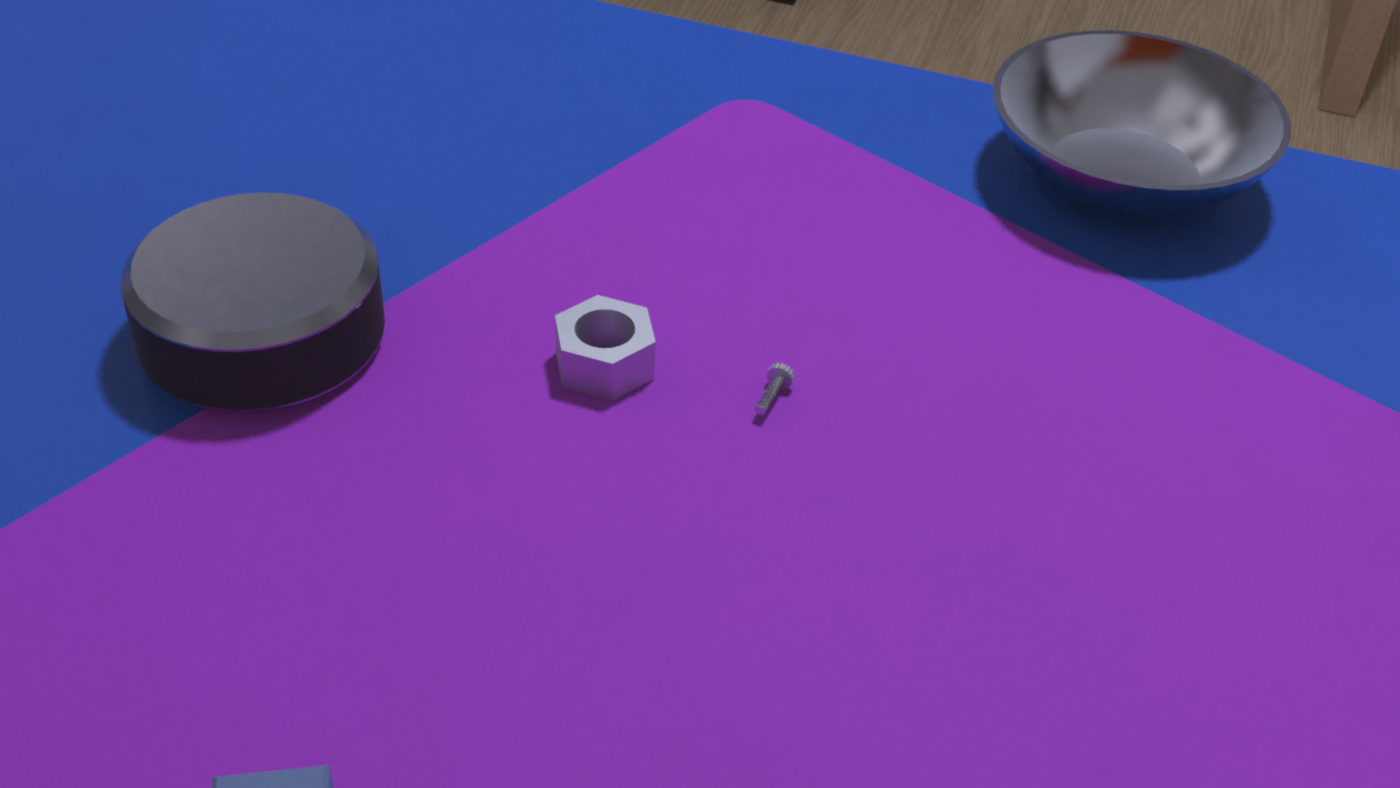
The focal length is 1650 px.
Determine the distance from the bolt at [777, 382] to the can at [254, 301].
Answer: around 176 millimetres
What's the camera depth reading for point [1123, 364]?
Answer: around 589 millimetres
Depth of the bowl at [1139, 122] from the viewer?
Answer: around 697 millimetres
